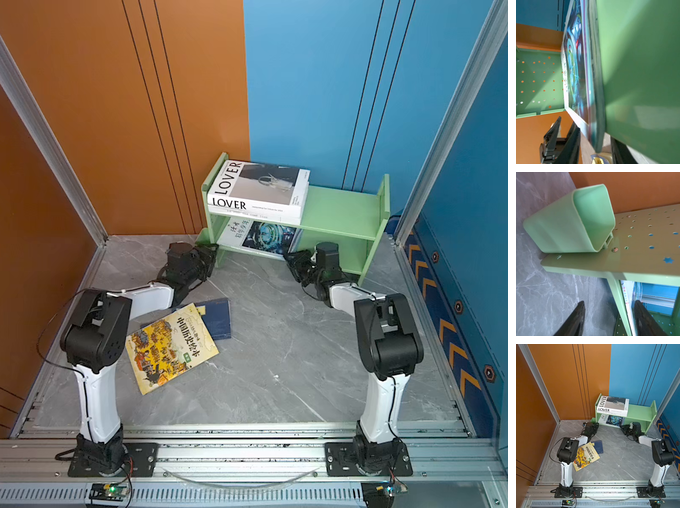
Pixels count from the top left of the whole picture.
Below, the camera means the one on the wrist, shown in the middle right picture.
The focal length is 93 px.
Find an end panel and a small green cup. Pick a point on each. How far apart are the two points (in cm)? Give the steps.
End panel: at (667, 260), depth: about 9.2 cm
Small green cup: at (570, 221), depth: about 8.9 cm
Gap in the image plane: about 10.2 cm
Depth gap = 9.2 - 8.9 = 0.3 cm
Distance = sqrt(gap in the image plane^2 + depth gap^2) = sqrt(10.2^2 + 0.3^2) = 10.2 cm
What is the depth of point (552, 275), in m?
0.170
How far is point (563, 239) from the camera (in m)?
0.109
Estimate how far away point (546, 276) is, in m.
0.159
